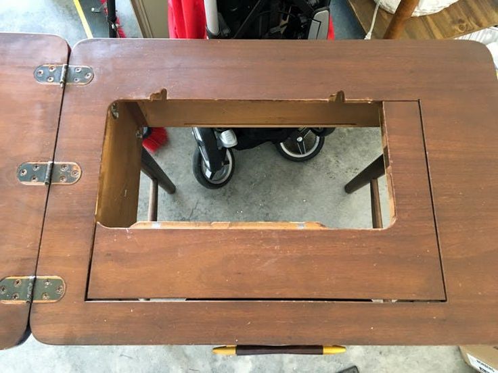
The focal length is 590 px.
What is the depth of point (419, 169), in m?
1.135
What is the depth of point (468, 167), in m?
1.136
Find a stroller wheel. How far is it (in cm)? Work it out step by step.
Location: (301, 145)
Edge pixels: (278, 151), (324, 139)
Apparent size = √((324 − 278)² + (151 − 139)²) = 48 px
True size ≈ 15.0 cm
Distance from the camera = focal length × true size / apparent size = 590 × 15.0 / 48 = 184.4 cm
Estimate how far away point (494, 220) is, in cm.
110.9
